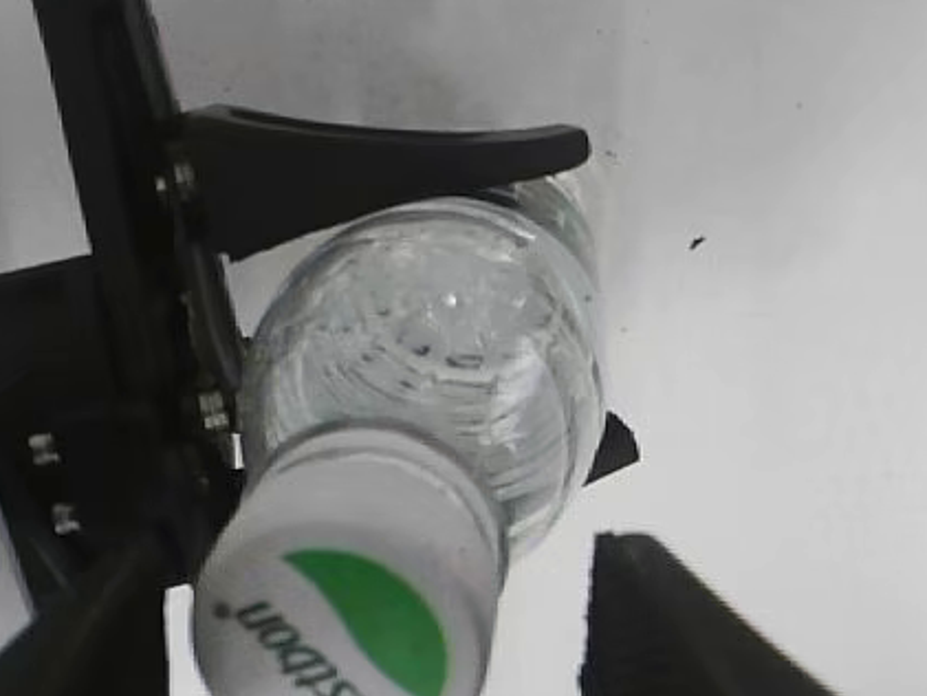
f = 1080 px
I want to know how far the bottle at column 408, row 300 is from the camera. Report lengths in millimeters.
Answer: It's about 167 mm away.
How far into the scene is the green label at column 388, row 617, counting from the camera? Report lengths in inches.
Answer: I'd estimate 4.3 in.
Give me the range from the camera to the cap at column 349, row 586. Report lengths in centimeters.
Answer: I'd say 10.9 cm.
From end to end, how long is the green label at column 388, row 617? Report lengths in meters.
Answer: I make the green label at column 388, row 617 about 0.018 m.
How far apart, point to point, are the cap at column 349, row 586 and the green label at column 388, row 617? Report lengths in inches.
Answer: ~0.2 in
